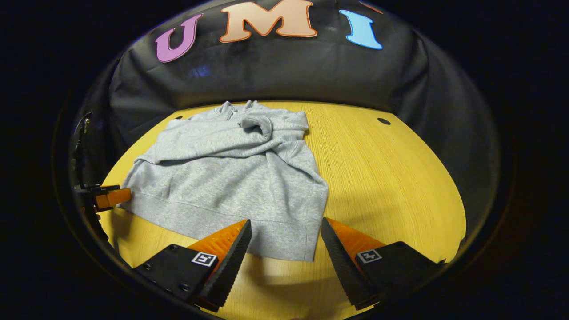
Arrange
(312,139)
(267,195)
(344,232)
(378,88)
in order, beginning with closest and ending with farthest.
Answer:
(344,232)
(267,195)
(312,139)
(378,88)

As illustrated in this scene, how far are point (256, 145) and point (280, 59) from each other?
45.2 centimetres

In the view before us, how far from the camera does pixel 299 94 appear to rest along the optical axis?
52.9cm

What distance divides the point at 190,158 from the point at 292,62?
1.718 ft

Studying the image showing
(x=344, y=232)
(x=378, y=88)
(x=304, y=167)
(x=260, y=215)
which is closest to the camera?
(x=344, y=232)

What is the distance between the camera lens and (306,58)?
406mm

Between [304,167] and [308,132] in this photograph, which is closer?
[304,167]

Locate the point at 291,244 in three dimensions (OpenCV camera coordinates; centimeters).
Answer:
(0.7, 10.9, 14.3)

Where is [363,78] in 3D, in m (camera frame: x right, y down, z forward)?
(0.334, -0.416, 0.436)

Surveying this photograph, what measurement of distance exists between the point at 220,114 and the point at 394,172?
20.75 inches

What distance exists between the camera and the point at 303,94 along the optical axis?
20.80 inches

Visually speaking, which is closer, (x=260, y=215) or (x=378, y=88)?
(x=260, y=215)

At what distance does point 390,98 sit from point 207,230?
0.834 metres

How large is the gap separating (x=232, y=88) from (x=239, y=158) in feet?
1.495

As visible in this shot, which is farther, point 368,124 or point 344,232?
point 368,124

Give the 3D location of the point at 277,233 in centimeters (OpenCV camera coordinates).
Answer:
(-1.0, 9.5, 15.3)

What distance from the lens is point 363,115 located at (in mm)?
470

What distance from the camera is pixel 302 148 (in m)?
0.268

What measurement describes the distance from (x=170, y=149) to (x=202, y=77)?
44.6 centimetres

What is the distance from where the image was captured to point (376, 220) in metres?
0.166

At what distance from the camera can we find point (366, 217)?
172mm

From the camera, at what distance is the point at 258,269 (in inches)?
4.69

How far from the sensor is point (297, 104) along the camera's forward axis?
526 mm
